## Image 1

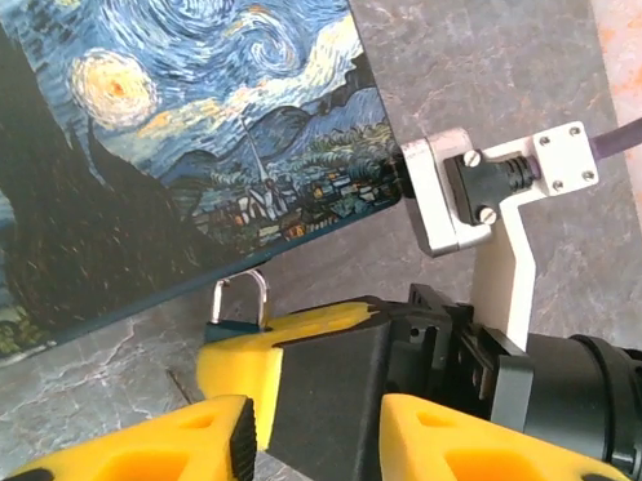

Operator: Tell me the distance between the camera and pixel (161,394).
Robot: approx. 8.2 inches
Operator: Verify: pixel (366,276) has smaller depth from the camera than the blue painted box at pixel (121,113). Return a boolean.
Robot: false
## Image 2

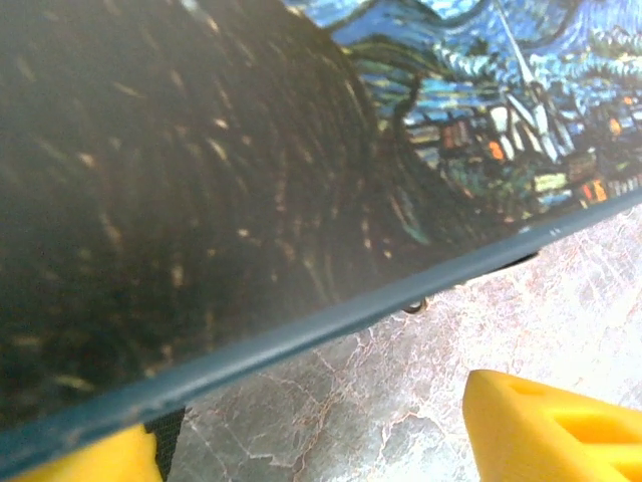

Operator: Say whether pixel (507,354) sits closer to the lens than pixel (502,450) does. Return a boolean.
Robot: false
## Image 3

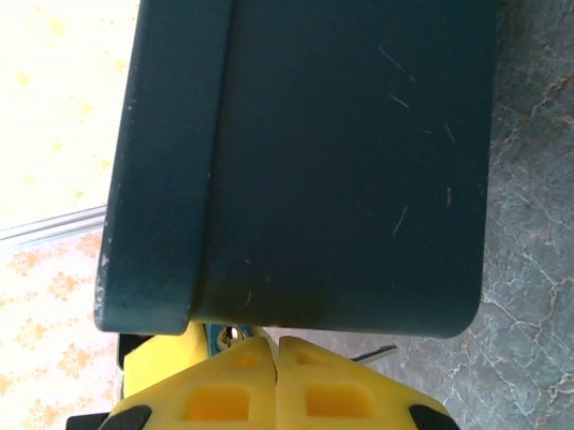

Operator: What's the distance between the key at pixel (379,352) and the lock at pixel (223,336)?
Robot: approx. 5.3 inches
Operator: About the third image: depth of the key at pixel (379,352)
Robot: approx. 9.2 inches
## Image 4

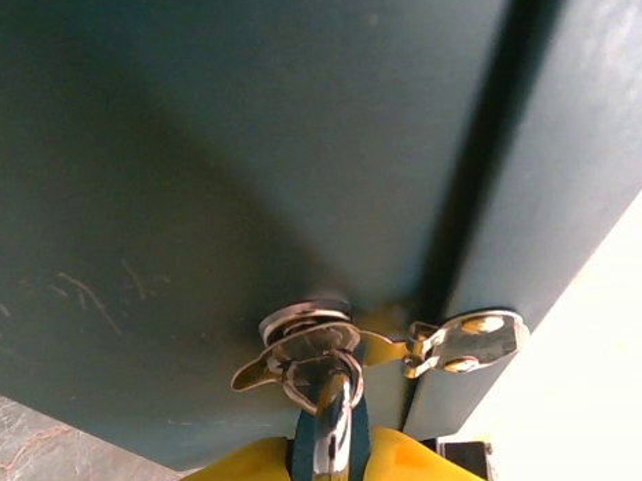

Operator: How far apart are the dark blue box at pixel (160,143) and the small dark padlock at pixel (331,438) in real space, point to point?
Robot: approx. 1.5 inches
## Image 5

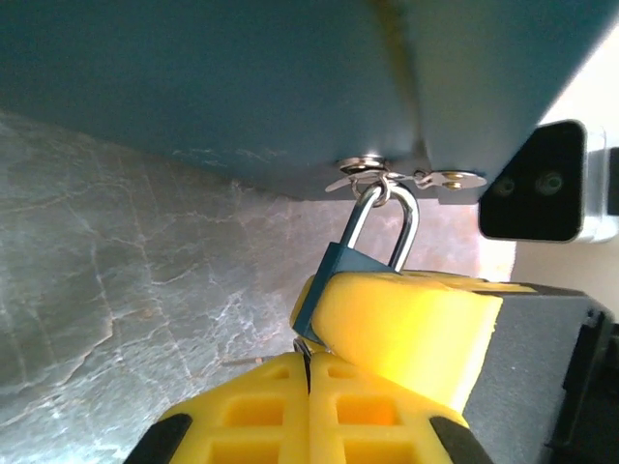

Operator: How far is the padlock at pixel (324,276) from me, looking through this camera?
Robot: approx. 3.6 inches
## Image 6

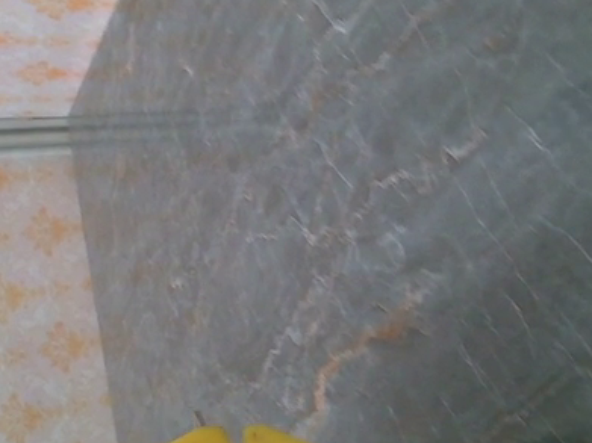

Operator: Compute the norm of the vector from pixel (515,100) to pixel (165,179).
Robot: approx. 10.7 inches
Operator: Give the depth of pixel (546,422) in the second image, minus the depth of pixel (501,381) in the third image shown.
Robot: -3.4 inches
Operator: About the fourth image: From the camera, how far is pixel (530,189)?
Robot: approx. 2.5 inches
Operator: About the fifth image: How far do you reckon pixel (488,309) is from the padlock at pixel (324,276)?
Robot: approx. 1.5 inches
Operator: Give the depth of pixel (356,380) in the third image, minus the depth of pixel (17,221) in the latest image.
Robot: -23.8 inches
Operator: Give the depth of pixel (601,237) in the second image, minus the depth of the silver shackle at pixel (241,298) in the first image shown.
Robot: -1.8 inches
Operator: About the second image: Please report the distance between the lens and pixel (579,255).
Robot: approx. 7.2 inches
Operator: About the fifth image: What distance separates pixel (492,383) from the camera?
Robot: approx. 3.3 inches
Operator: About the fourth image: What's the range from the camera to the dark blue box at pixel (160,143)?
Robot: approx. 2.1 inches
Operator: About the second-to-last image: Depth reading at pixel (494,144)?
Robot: approx. 3.0 inches
